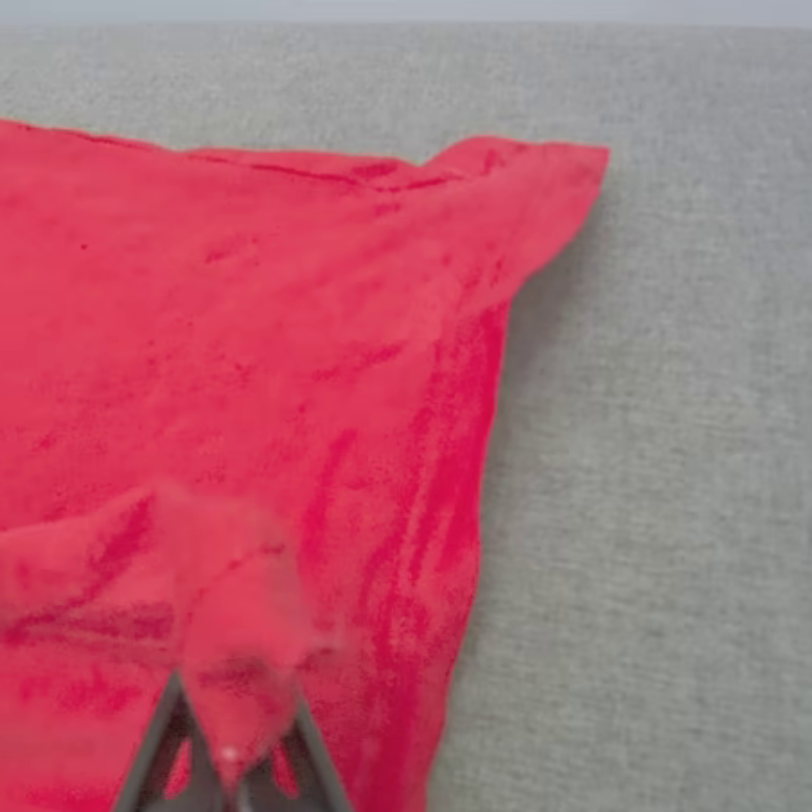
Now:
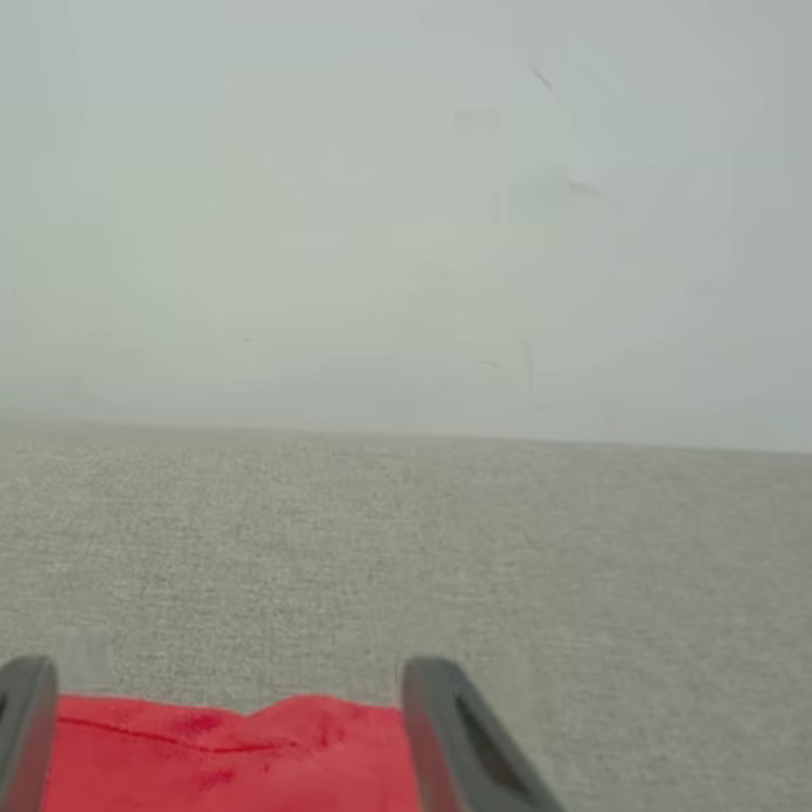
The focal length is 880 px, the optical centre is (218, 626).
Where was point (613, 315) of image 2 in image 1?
out of view
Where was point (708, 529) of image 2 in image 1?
out of view
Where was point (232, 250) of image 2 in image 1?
out of view
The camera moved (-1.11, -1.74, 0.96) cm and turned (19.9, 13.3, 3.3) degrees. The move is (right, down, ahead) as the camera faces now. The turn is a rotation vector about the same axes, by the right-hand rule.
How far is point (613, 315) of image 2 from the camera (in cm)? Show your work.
Same point in image 1: out of view, so can't triangulate
Depth by eye ≈ 48.6 cm
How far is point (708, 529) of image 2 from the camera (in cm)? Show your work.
Same point in image 1: out of view, so can't triangulate
Depth by eye ≈ 31.9 cm
